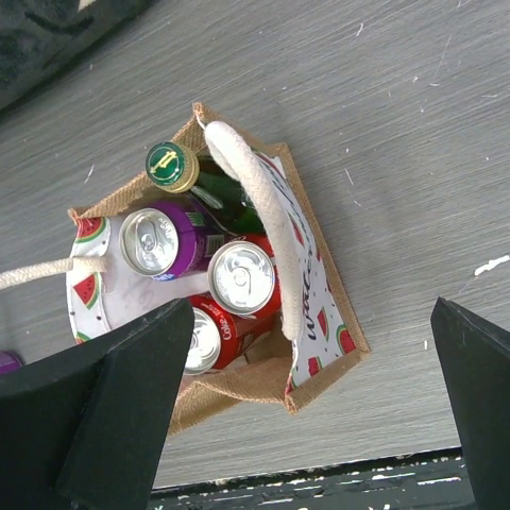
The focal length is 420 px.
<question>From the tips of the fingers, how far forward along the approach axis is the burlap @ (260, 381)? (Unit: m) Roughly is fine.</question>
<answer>0.04 m</answer>
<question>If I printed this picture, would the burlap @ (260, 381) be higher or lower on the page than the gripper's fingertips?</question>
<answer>lower</answer>
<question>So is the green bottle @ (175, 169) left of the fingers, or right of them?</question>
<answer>left</answer>
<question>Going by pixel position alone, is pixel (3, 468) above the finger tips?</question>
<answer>no</answer>
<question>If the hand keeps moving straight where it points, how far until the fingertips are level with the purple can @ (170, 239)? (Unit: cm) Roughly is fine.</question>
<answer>14 cm</answer>
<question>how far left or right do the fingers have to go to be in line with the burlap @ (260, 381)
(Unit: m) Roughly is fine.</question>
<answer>left by 0.04 m</answer>
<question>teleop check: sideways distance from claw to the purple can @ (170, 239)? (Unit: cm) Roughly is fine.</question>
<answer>left by 11 cm</answer>
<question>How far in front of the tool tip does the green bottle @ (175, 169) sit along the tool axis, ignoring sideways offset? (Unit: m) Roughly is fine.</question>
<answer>0.10 m</answer>
